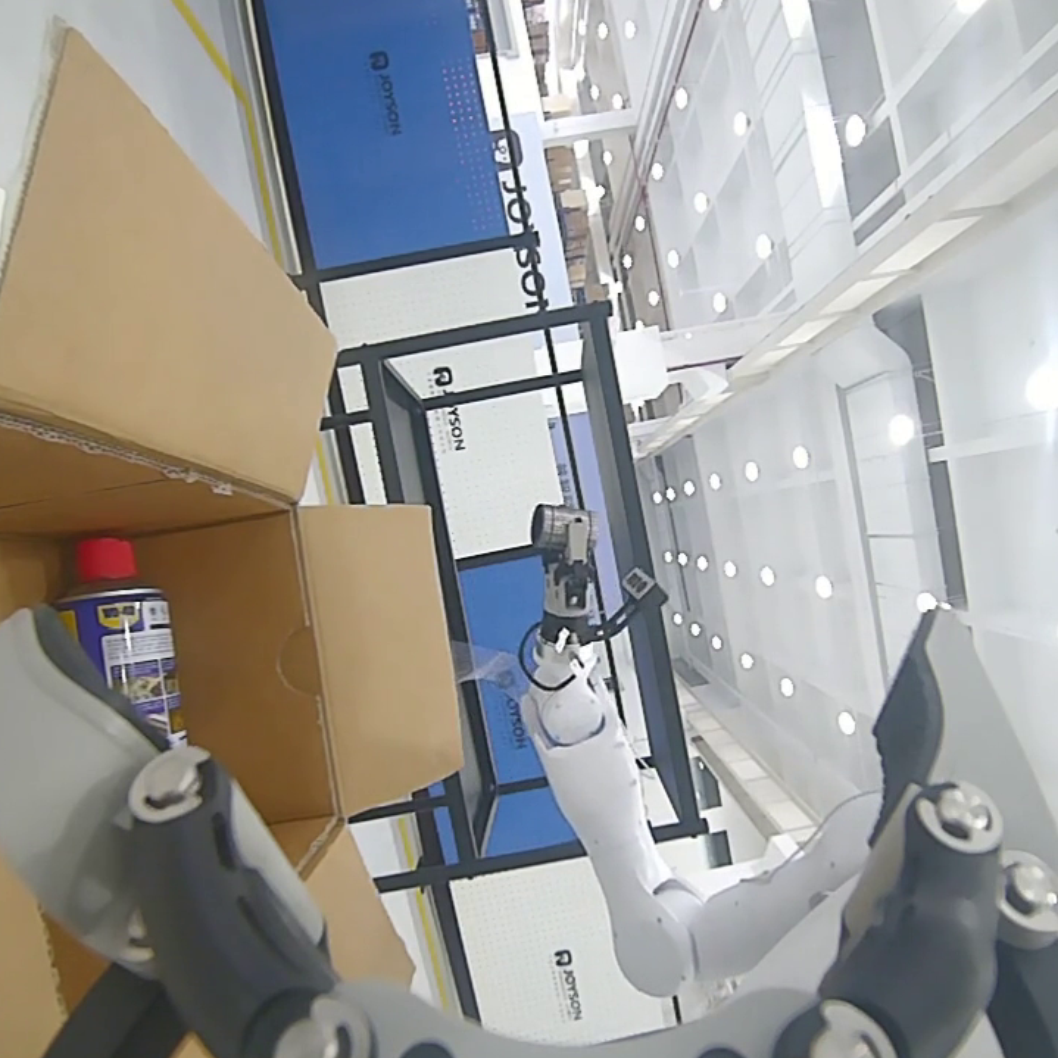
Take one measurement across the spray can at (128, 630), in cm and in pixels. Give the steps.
True span ≈ 12.6 cm
Edges: (75, 548), (182, 714)
Span in pixels = √((182 - 75)² + (714 - 548)²) = 197 px
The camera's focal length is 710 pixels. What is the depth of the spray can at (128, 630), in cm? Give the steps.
Depth = focal length × true span / span in pixels = 710 × 12.6 / 197 = 45.4 cm
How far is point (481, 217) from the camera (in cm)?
321.7
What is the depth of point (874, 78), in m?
4.284
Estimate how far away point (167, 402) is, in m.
0.295
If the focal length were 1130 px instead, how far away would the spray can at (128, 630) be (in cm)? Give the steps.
Depth = focal length × true span / span in pixels = 1130 × 12.6 / 197 = 72.3 cm
